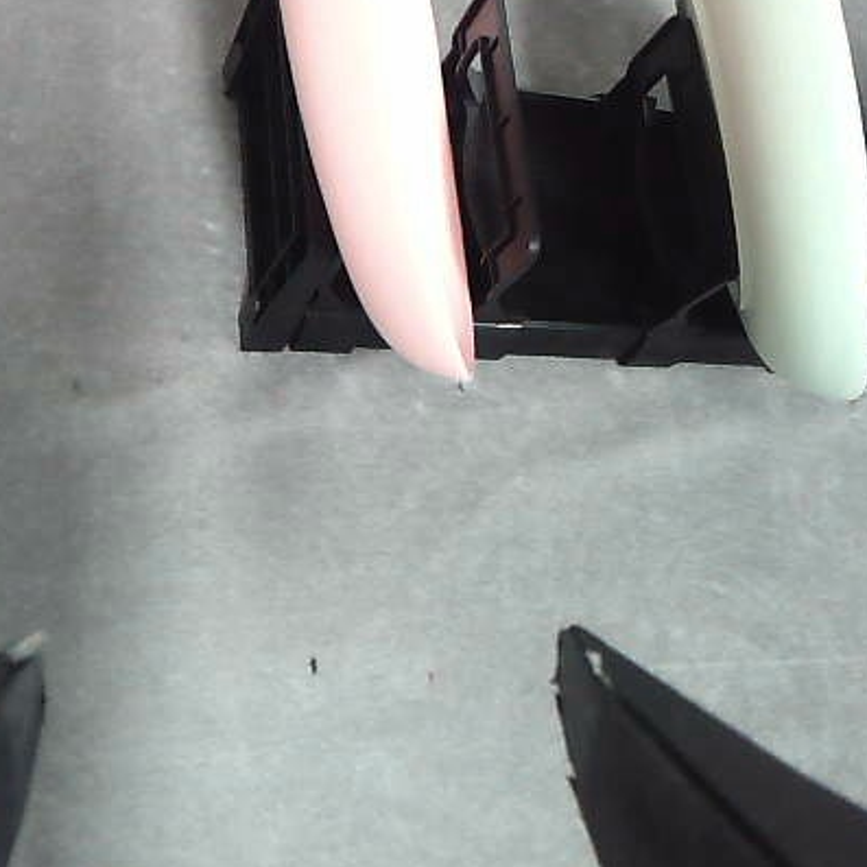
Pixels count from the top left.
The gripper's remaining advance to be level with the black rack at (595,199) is 316 mm.
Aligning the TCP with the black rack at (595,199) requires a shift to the right.
